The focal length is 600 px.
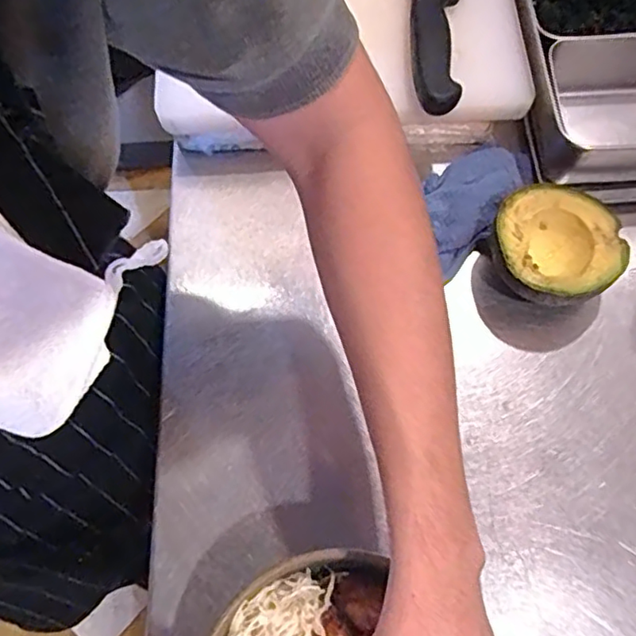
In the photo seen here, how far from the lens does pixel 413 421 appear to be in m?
0.268

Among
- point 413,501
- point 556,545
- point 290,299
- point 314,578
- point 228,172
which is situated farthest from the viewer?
point 228,172

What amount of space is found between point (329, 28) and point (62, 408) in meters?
0.210

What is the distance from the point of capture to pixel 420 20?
47.3 centimetres

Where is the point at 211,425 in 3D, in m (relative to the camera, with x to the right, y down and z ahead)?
(-0.075, 0.078, 0.433)

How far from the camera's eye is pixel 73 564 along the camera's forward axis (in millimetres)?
607

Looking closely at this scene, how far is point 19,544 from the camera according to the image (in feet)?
1.682

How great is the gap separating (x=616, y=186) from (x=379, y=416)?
33.0 centimetres

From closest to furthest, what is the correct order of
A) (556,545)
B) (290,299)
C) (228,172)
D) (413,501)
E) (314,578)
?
(413,501)
(314,578)
(556,545)
(290,299)
(228,172)

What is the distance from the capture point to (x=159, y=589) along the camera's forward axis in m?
0.397

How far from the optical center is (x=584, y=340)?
1.460 ft

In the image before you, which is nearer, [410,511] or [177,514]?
[410,511]

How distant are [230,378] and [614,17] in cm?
45.5

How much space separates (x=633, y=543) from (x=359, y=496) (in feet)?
0.622

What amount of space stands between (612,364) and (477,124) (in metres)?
0.220

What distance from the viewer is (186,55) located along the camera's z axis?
0.242m

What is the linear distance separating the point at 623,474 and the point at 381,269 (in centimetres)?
26.7

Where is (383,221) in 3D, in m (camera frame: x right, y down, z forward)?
(0.030, -0.044, 0.273)

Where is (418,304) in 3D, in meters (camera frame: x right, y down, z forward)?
(0.047, -0.006, 0.276)

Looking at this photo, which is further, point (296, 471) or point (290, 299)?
point (290, 299)

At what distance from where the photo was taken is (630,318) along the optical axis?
44.7 centimetres

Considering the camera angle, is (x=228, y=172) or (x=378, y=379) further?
(x=228, y=172)

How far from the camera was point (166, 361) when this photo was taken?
1.483 feet
